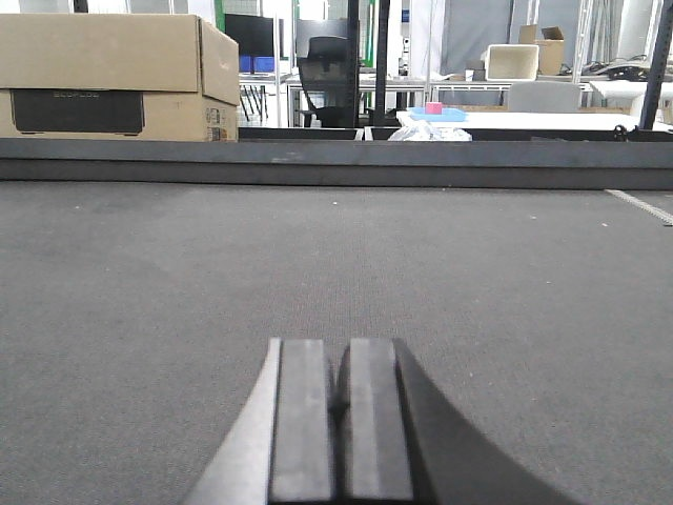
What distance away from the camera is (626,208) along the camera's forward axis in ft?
2.633

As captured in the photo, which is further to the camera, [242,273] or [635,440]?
[242,273]

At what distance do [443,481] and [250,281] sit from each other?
19.15 inches

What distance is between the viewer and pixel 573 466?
1.003 feet

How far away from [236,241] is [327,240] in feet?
0.381

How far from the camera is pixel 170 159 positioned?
3.089 feet

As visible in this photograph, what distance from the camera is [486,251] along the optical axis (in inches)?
24.89

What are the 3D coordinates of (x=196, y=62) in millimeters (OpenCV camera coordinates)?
(-247, -306, 925)

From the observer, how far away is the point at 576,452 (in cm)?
31.6

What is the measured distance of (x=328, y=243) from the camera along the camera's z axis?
65.6 centimetres

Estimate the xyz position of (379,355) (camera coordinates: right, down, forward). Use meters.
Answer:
(0.009, 0.024, 0.105)

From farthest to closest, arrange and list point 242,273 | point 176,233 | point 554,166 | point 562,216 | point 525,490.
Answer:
1. point 554,166
2. point 562,216
3. point 176,233
4. point 242,273
5. point 525,490

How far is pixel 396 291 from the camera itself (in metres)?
0.524

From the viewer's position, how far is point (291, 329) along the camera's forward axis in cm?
45.1

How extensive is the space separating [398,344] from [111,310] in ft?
1.424

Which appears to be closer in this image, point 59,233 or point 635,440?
point 635,440

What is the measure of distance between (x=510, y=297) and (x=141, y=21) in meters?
0.785
